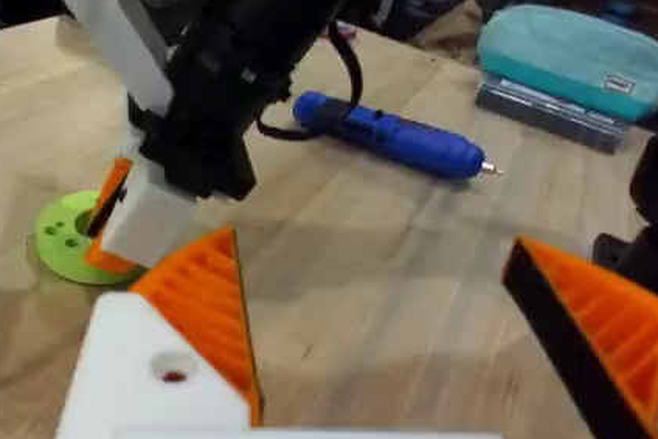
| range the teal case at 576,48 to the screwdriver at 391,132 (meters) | 0.350 |
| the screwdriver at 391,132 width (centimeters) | 4.4 |
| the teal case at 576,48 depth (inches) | 29.1 |
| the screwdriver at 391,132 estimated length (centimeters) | 20.9 |
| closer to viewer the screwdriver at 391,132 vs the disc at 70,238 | disc |
